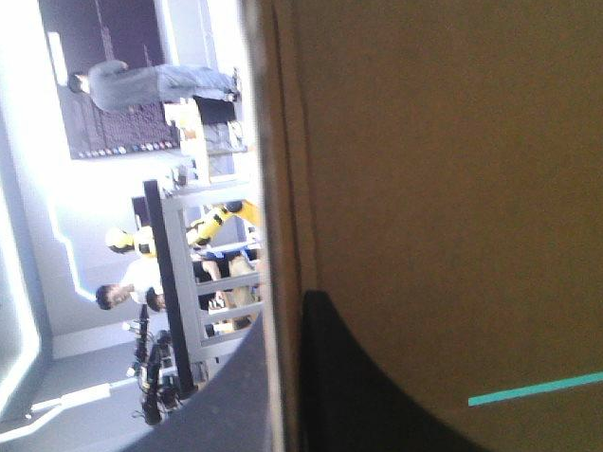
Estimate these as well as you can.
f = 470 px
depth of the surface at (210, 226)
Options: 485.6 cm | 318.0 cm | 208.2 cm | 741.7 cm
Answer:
318.0 cm
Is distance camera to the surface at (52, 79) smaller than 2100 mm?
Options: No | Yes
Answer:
No
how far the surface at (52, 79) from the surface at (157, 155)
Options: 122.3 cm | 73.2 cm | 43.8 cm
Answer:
122.3 cm
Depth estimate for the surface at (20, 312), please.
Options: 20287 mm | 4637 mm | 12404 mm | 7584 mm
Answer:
4637 mm
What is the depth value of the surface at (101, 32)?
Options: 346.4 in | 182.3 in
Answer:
182.3 in
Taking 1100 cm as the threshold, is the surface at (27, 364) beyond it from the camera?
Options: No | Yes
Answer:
No
